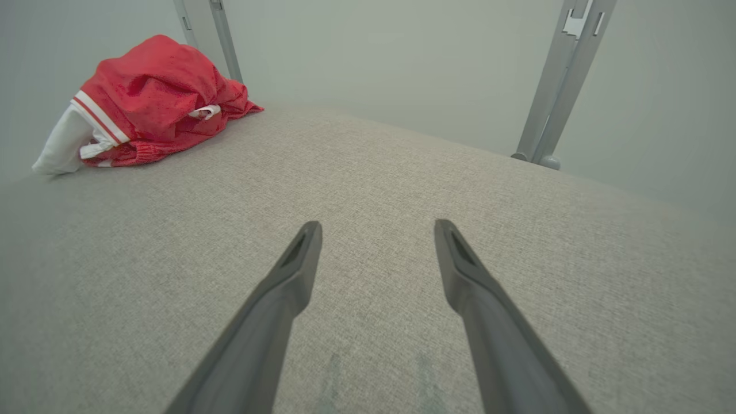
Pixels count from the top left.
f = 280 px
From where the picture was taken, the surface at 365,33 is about 23.5 in away.
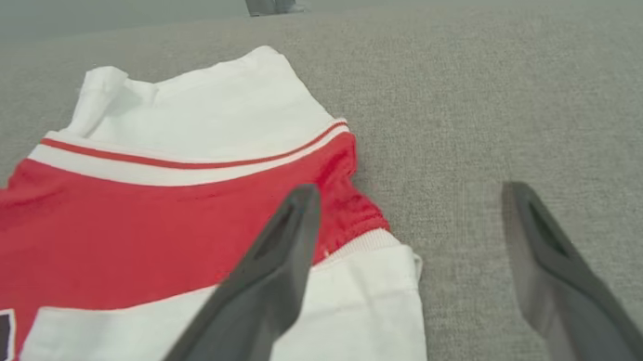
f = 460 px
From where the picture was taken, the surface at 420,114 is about 9.4 in away.
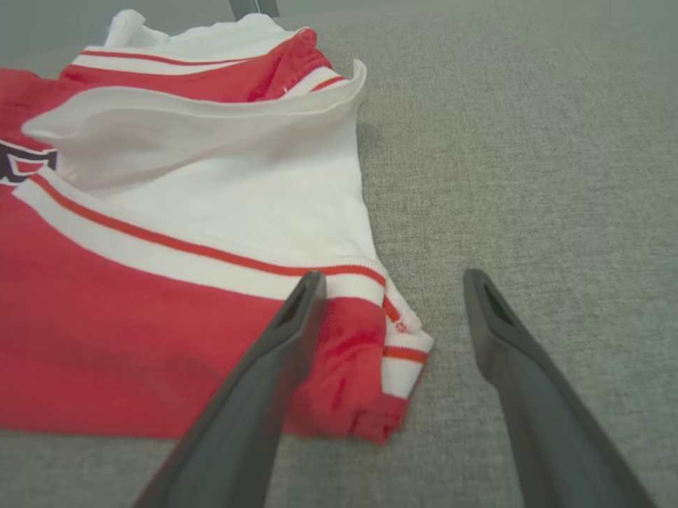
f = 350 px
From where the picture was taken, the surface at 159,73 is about 8.1 in away.
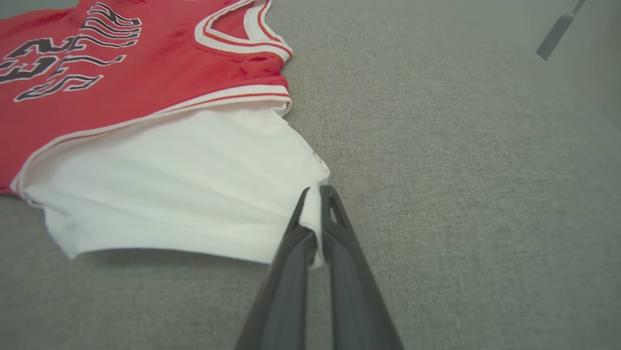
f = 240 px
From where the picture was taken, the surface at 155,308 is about 4.1 in away.
